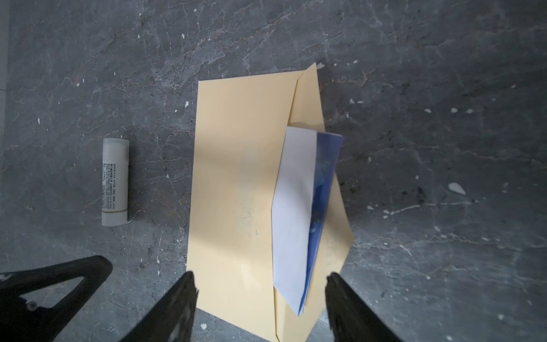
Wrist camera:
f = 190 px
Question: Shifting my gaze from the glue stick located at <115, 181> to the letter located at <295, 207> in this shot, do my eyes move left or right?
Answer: Right

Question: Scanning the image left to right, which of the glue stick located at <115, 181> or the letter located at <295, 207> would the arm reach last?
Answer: The letter

